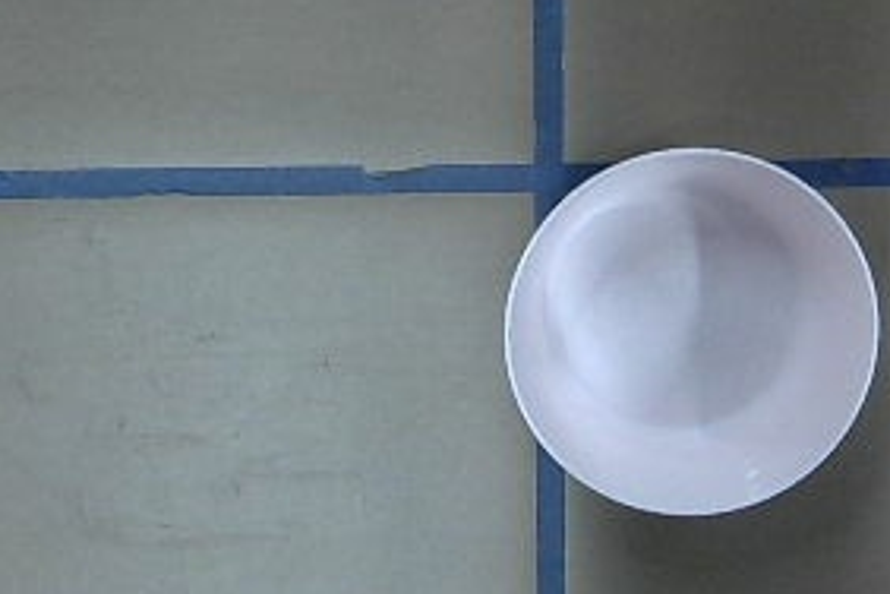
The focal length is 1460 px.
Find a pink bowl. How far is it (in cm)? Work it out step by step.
Position in the image: (692, 330)
Opposite edges: (526, 415), (859, 249)
Size in the image = √((859 − 526)² + (415 − 249)²) = 372 px
True size ≈ 12.0 cm
Depth = focal length × true size ÷ size in the image = 1460 × 12.0 ÷ 372 = 47.1 cm
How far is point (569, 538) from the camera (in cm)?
52.0
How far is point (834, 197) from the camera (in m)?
0.503
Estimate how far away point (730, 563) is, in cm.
52.1
